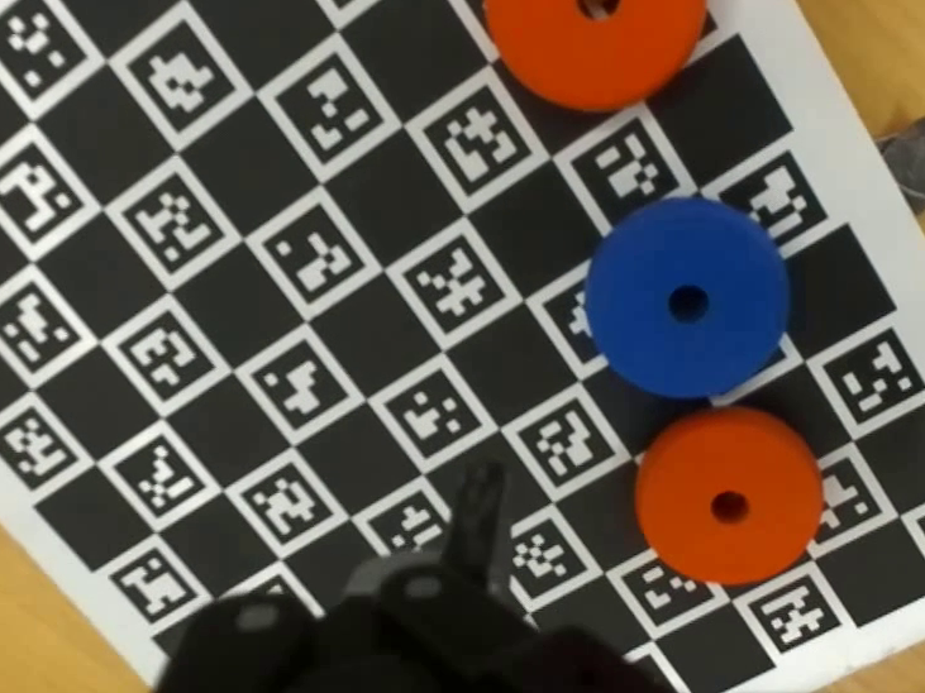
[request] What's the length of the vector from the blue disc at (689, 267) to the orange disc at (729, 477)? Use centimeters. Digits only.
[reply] 4.2
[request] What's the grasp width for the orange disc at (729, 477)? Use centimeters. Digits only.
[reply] 3.7
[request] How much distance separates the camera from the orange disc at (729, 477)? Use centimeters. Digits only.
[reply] 18.0
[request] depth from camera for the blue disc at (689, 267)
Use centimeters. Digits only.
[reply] 16.8
